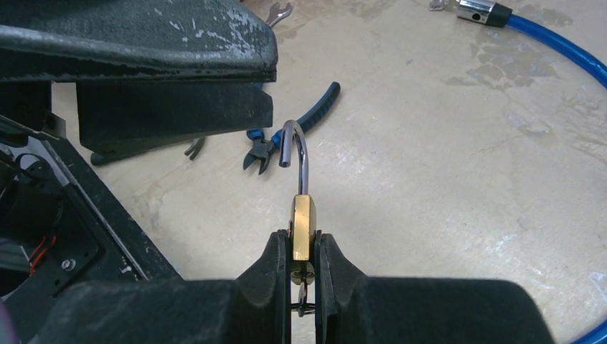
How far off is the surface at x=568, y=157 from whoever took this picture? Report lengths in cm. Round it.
30 cm
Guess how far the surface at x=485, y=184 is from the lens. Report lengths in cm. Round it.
31 cm
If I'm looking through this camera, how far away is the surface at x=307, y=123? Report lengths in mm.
367 mm
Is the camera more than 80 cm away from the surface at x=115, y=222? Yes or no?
no
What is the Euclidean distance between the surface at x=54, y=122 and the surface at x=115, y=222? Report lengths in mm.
304 mm
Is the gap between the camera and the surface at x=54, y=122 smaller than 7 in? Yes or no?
yes
